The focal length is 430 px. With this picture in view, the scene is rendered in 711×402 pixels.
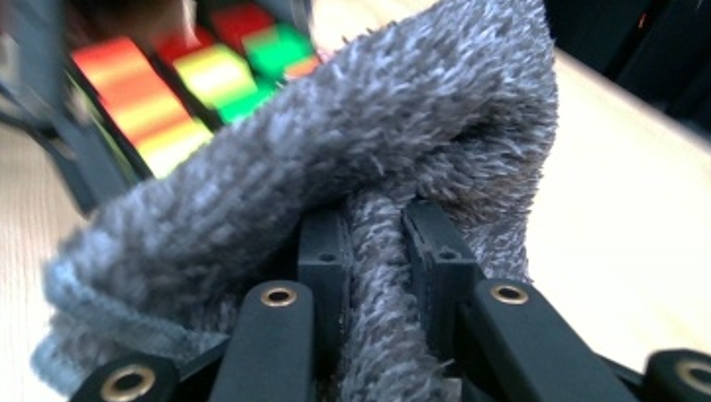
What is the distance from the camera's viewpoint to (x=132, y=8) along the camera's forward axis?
144mm

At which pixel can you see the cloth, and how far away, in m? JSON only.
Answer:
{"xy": [358, 157], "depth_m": 0.083}

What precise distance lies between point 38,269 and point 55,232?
0.080 feet

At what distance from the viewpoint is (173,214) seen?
0.244 feet

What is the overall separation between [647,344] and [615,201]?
124 millimetres

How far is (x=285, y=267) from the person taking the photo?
89 mm

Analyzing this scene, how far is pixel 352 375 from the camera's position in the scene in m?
0.075

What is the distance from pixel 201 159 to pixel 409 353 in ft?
0.167

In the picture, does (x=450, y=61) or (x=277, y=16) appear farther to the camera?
(x=277, y=16)

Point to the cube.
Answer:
[181,89]

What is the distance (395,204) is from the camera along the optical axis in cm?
9.3

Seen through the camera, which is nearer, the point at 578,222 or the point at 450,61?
the point at 450,61

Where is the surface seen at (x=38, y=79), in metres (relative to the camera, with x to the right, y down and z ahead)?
(-0.075, -0.029, 0.096)

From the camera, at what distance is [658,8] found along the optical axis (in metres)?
1.325

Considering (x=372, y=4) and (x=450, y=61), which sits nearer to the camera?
(x=450, y=61)

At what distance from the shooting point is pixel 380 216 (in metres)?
0.090

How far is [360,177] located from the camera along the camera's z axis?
88mm

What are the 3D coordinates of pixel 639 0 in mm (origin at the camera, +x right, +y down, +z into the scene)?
(867, -615, 1344)
